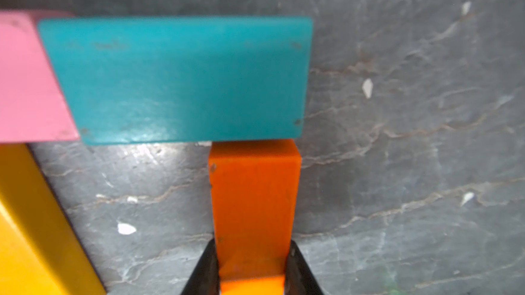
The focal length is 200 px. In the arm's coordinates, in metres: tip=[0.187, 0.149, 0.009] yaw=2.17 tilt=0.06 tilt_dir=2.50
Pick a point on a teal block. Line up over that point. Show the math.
Teal block: at (157, 78)
Spot straight below the gripper: (258, 249)
Error right in the image ≈ -0.026 m
Error up in the image ≈ 0.077 m
Image right, in the arm's axes = (cos(yaw), sin(yaw)) = (cos(2.17), sin(2.17)) = (-0.564, 0.826)
Image up, in the arm's axes = (-sin(yaw), cos(yaw)) = (-0.826, -0.564)
Move = error right × image right + error up × image up = -0.026 × (-0.564, 0.826) + 0.077 × (-0.826, -0.564) = (-0.049, -0.065) m
Goal = tip + move = (0.187, 0.149) + (-0.049, -0.065) = (0.138, 0.084) m
Distance to move = √((-0.049)² + (-0.065)²) = 0.081 m
Already lined up (within 0.02 m)? 0.081 ≥ 0.02, so no
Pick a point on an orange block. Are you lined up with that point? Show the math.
Orange block: at (255, 168)
Spot straight below the gripper: (258, 249)
Error right in the image ≈ -0.002 m
Error up in the image ≈ 0.050 m
Image right, in the arm's axes = (cos(yaw), sin(yaw)) = (cos(2.17), sin(2.17)) = (-0.564, 0.826)
Image up, in the arm's axes = (-sin(yaw), cos(yaw)) = (-0.826, -0.564)
Move = error right × image right + error up × image up = -0.002 × (-0.564, 0.826) + 0.050 × (-0.826, -0.564) = (-0.040, -0.030) m
Goal = tip + move = (0.187, 0.149) + (-0.040, -0.030) = (0.147, 0.119) m
Distance to move = √((-0.040)² + (-0.030)²) = 0.050 m
Lined up (within 0.02 m)? 0.050 ≥ 0.02, so no
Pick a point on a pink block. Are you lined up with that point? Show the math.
Pink block: at (24, 110)
Spot straight below the gripper: (258, 249)
Error right in the image ≈ -0.060 m
Error up in the image ≈ 0.070 m
Image right, in the arm's axes = (cos(yaw), sin(yaw)) = (cos(2.17), sin(2.17)) = (-0.564, 0.826)
Image up, in the arm's axes = (-sin(yaw), cos(yaw)) = (-0.826, -0.564)
Move = error right × image right + error up × image up = -0.060 × (-0.564, 0.826) + 0.070 × (-0.826, -0.564) = (-0.024, -0.089) m
Goal = tip + move = (0.187, 0.149) + (-0.024, -0.089) = (0.163, 0.060) m
Distance to move = √((-0.024)² + (-0.089)²) = 0.092 m
Lined up (within 0.02 m)? 0.092 ≥ 0.02, so no
